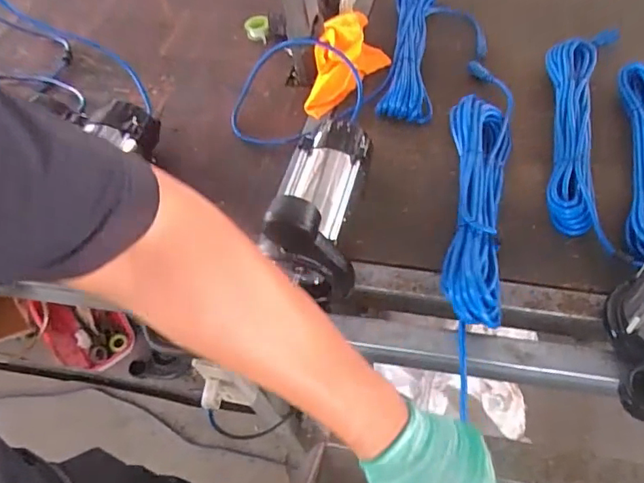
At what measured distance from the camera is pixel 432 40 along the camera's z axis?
848mm

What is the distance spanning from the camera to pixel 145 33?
119.4cm

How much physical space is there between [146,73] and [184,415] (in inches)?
33.93

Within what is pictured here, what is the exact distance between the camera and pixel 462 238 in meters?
0.581

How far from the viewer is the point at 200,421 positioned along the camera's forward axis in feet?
4.408

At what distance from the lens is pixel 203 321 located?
350 millimetres

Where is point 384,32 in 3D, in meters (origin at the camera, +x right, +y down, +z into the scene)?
(0.132, -0.424, 1.023)

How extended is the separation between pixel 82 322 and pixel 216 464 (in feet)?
1.749

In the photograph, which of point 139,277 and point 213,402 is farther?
point 213,402

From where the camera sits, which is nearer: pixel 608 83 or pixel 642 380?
pixel 642 380

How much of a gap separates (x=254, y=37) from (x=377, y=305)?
58.1cm

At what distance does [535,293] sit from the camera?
57.3 centimetres

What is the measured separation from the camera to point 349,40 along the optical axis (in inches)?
32.03

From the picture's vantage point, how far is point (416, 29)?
0.854 metres

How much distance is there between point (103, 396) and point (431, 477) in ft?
4.042

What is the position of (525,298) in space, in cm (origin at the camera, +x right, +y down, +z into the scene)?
(24.6, 6.8, 57.5)

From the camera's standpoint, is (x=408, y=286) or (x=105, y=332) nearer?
(x=408, y=286)

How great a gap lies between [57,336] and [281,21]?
110.1 cm

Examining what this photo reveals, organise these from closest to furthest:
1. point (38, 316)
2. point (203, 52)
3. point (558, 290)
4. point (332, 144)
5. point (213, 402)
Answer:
point (558, 290) → point (332, 144) → point (213, 402) → point (203, 52) → point (38, 316)

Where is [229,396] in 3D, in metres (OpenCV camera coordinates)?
(-0.145, 0.252, 0.835)

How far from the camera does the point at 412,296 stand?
0.611 metres

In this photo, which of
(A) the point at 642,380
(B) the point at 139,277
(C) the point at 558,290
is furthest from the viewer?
(C) the point at 558,290

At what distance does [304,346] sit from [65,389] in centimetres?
124.9
